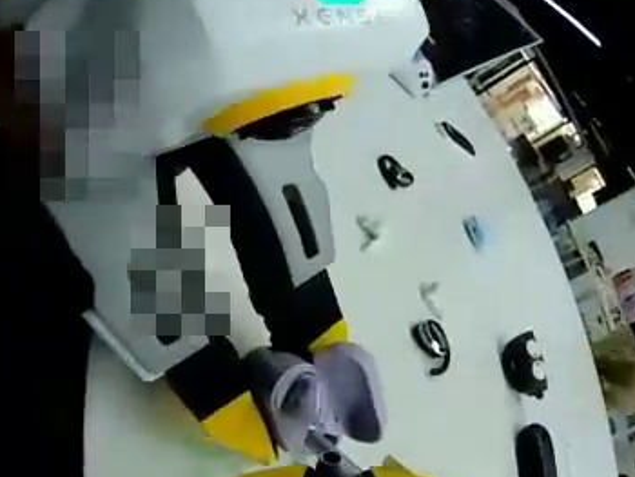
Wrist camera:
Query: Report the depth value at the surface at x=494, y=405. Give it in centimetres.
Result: 30.2 centimetres.
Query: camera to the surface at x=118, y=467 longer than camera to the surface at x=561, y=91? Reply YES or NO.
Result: NO.
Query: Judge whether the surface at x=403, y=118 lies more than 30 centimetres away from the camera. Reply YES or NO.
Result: YES.
